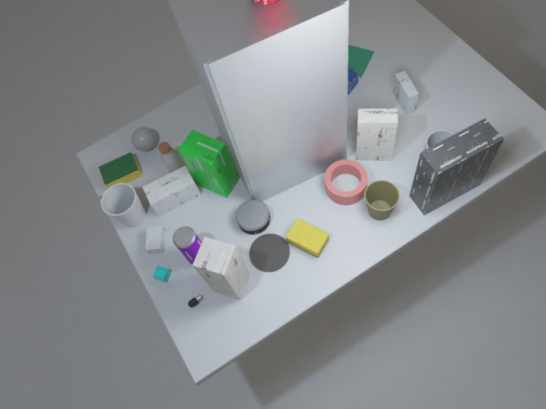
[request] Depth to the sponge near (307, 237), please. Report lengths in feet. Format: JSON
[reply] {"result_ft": 3.9}
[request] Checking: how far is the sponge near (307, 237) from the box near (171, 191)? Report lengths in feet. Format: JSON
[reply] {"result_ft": 1.2}
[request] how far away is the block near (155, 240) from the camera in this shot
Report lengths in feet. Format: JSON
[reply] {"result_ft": 4.1}
